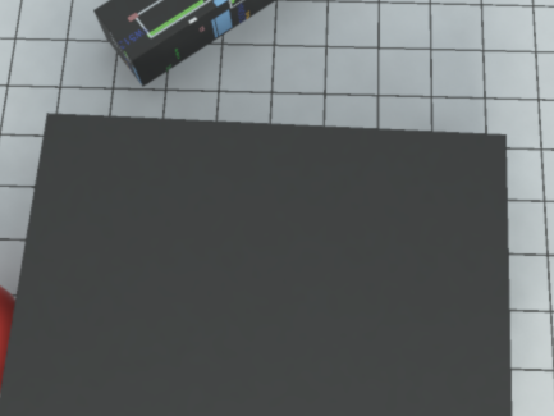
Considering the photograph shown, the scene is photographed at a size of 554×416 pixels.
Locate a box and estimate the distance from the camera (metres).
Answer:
[264, 304], 0.472 metres

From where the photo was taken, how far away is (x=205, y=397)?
1.506 feet

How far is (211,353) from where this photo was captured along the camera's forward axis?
0.466m

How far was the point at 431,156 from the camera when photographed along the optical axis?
0.493 m

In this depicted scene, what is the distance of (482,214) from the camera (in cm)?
48.2

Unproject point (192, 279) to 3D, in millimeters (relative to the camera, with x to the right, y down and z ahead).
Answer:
(-44, 38, 478)

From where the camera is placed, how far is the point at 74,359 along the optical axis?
18.43 inches

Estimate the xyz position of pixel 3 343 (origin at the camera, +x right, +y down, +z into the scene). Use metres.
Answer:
(-0.144, 0.071, 0.482)

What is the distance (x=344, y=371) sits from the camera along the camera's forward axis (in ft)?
1.508

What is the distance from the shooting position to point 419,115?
1.861 feet

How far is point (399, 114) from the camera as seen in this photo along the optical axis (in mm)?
568
